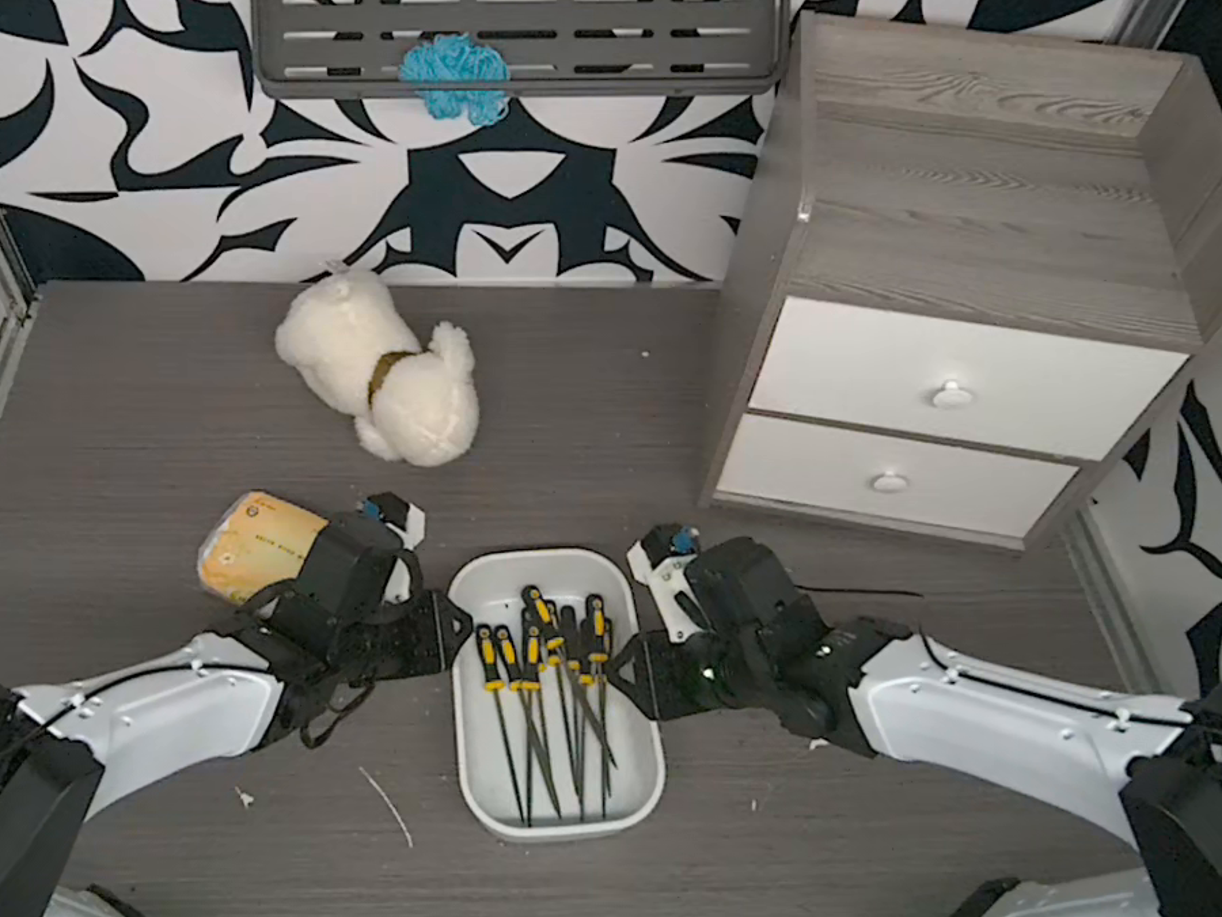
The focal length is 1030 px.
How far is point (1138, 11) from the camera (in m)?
0.979
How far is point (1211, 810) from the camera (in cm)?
44.4
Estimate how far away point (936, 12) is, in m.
1.019
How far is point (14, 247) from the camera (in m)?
1.212
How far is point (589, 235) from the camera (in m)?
1.209
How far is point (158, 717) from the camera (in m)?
0.546
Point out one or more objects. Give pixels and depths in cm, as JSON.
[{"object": "teal crumpled cloth", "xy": [462, 75], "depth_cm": 92.8}]
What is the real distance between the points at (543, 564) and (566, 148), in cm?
47.0
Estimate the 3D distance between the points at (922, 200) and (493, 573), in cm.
48.7
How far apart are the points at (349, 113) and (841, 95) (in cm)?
49.3
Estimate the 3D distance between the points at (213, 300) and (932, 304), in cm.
80.0
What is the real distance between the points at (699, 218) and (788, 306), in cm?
42.0
